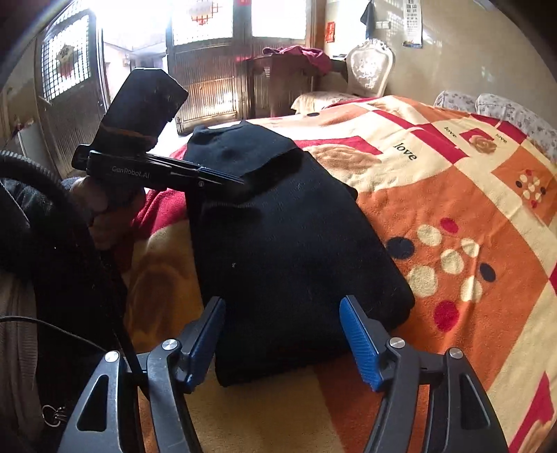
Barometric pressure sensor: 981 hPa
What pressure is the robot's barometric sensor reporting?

It is reporting 981 hPa.

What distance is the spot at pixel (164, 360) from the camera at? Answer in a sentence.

Relative to the camera, the spot at pixel (164, 360) sits at a depth of 6.2 cm.

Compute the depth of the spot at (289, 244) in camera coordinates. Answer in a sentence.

From where the picture was taken, the spot at (289, 244) is about 14.2 cm away.

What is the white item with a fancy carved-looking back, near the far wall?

An ornate chair

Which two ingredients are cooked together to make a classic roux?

Flour and fat

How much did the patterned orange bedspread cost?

Can't tell from the photo

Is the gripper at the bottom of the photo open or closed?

The gripper is open.

